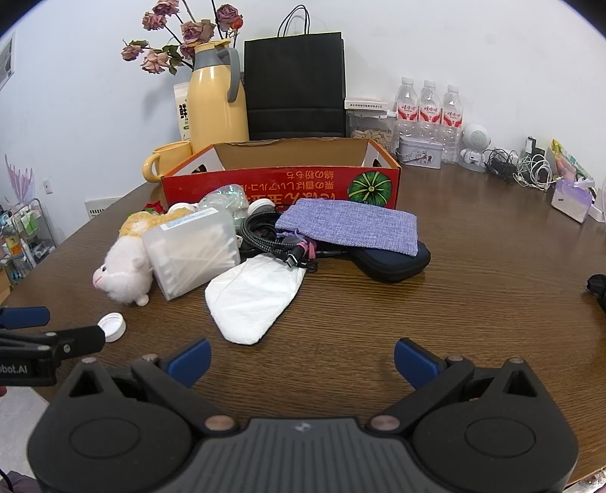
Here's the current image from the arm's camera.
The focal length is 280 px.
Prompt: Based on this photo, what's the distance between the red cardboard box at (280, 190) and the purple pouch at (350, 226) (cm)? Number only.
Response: 12

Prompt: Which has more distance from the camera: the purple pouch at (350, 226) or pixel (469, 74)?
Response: pixel (469, 74)

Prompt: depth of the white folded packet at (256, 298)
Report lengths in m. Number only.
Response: 0.23

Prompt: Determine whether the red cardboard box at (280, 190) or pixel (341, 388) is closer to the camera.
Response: pixel (341, 388)

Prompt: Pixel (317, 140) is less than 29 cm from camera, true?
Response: no

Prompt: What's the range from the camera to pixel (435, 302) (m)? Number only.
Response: 0.23

